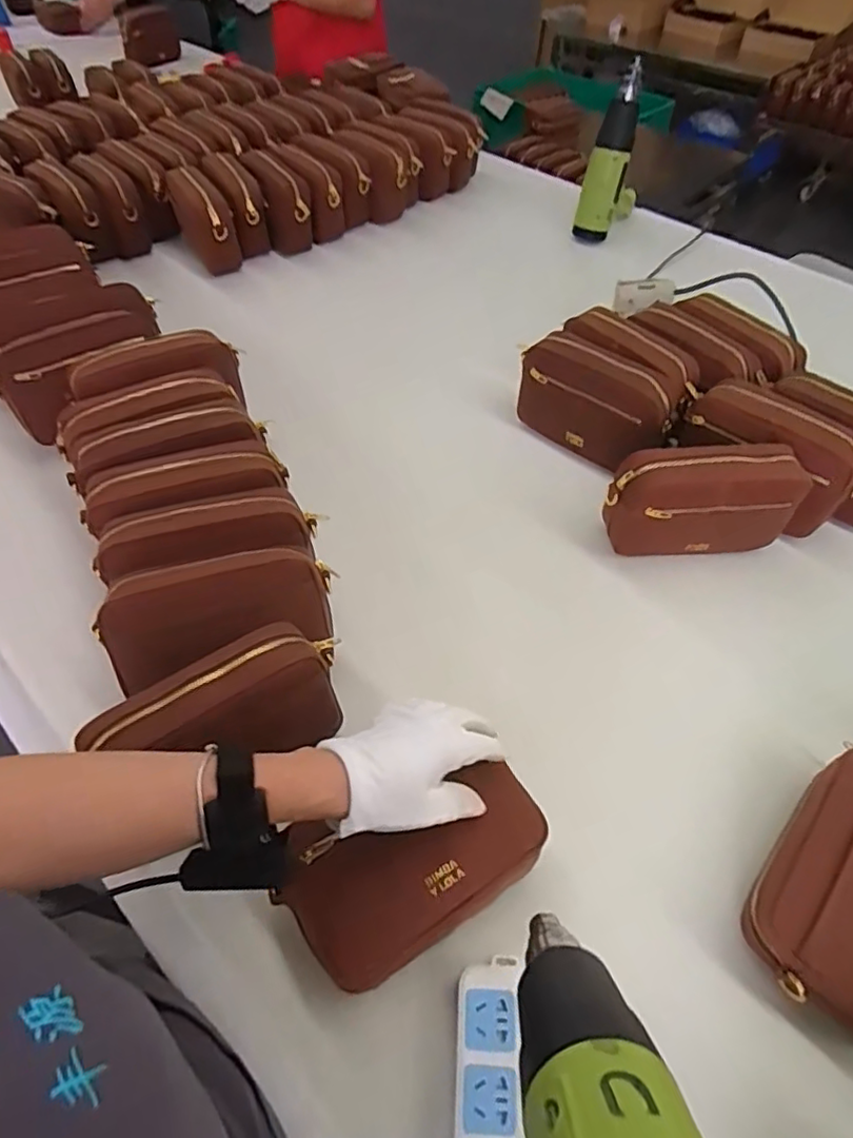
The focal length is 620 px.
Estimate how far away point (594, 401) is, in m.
0.763
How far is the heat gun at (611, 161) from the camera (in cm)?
116.7
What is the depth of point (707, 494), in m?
0.649
